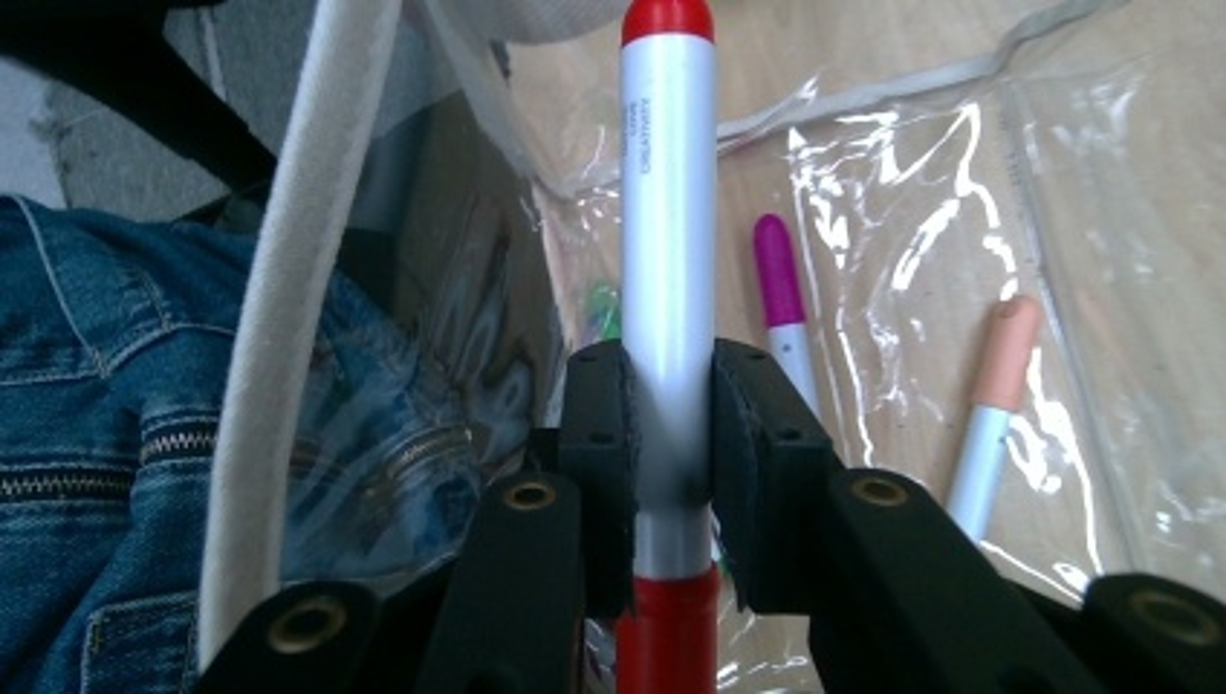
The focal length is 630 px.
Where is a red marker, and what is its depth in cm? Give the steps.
Position in the image: (666, 637)
Edge pixels: (626, 347), (712, 347)
Size in pixels = 712 − 626 = 86 px
Actual size ≈ 1.5 cm
Depth = focal length × actual size ÷ size in pixels = 630 × 1.5 ÷ 86 = 11.0 cm
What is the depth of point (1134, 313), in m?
0.254
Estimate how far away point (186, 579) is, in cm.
21.8
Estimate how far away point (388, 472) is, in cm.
30.1
